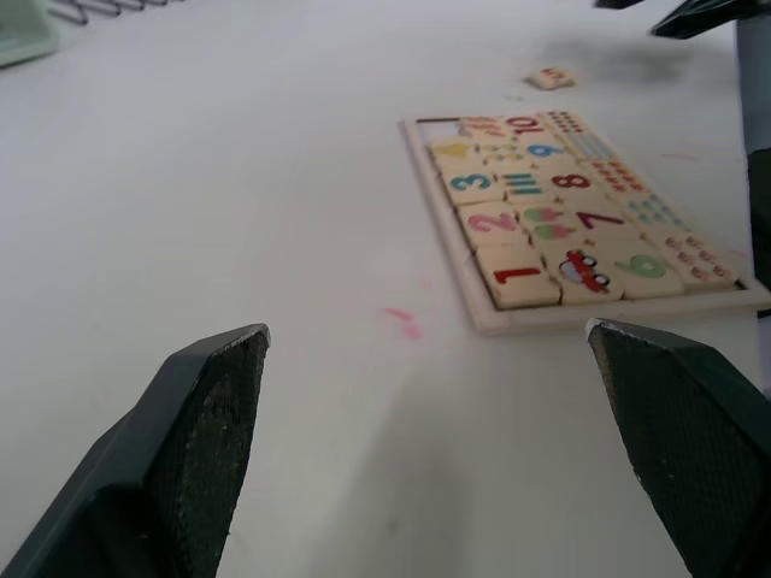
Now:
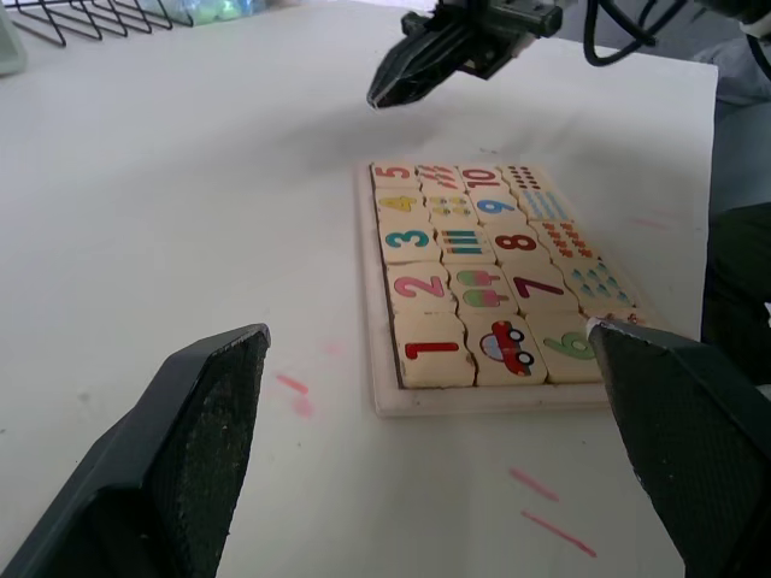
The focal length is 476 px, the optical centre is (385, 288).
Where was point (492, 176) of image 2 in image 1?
[535, 123]
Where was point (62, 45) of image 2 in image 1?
[82, 23]
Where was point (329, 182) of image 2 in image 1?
[381, 137]
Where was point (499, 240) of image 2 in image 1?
[555, 180]
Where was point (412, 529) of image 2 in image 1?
[532, 422]
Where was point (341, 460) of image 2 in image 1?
[457, 372]
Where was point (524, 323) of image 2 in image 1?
[594, 250]
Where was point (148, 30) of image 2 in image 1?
[163, 3]
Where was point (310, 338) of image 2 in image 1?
[402, 274]
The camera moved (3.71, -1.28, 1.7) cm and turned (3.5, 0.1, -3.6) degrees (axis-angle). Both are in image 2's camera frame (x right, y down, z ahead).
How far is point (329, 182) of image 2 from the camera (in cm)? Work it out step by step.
Match in image 1: (381, 137)
Lens distortion: small
Without the rotation = (381, 137) rotated by (-3.5, -0.1, 3.6) degrees = (389, 168)
Disparity in x = 389 - 329 = 60 px
Pixels from centre = 389 - 385 = 4 px
Depth = (focal length · move right - pixels from centre · move ahead) / disparity = (476 · 3.71 - 4 · 1.7) / 60 = (1765.96 - 6.8) / 60 = 1759.16 / 60 = 29.3 cm
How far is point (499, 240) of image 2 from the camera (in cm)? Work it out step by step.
Match in image 1: (555, 180)
Lens distortion: small
Without the rotation = (555, 180) rotated by (-3.5, -0.1, 3.6) degrees = (558, 221)
Disparity in x = 558 - 499 = 59 px
Pixels from centre = 558 - 385 = 173 px
Depth = (focal length · move right - pixels from centre · move ahead) / disparity = (476 · 3.71 - 173 · 1.7) / 59 = (1765.96 - 294.1) / 59 = 1471.86 / 59 = 24.9 cm
